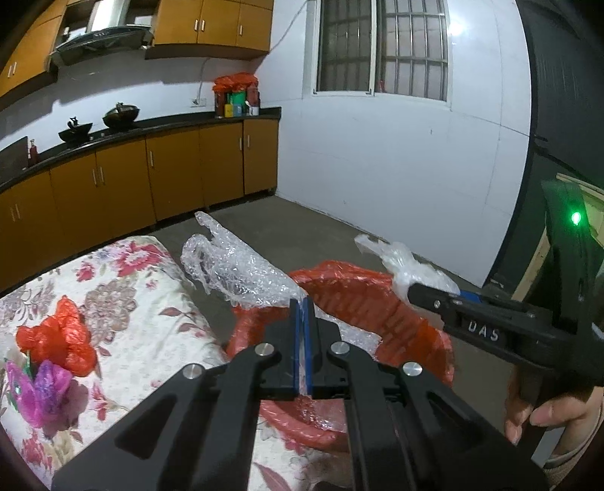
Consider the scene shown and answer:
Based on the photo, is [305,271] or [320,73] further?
[320,73]

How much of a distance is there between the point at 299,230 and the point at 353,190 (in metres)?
0.480

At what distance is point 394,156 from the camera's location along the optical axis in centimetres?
128.1

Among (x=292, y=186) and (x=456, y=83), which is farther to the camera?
(x=292, y=186)

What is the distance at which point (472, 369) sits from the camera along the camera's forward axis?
2.144ft

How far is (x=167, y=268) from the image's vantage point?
0.373m

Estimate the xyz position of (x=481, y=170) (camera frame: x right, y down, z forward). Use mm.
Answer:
(964, -406, 910)

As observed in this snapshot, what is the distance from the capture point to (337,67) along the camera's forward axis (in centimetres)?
148.0

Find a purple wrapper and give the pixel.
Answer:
[38, 389]

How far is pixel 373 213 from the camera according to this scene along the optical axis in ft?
5.056

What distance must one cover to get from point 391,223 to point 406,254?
1355mm

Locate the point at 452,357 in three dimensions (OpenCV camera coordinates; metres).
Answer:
(0.190, 0.139, 0.220)

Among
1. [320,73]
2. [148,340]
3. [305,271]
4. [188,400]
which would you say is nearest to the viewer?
[188,400]

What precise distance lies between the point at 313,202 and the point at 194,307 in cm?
169.5

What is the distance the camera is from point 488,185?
90.6cm

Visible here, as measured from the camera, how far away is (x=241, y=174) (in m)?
1.860

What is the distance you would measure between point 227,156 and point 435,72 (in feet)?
5.509

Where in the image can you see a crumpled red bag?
[60,336]

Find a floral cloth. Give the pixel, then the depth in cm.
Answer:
(125,287), 30.1 cm

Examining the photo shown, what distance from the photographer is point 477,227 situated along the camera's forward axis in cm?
102.7
